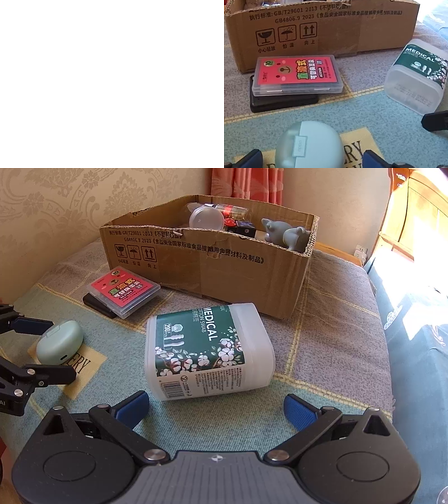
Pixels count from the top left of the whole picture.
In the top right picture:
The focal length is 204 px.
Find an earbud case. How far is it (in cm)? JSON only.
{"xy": [311, 158], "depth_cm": 13.8}
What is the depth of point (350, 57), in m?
0.26
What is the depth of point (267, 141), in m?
0.17
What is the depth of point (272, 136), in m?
0.18
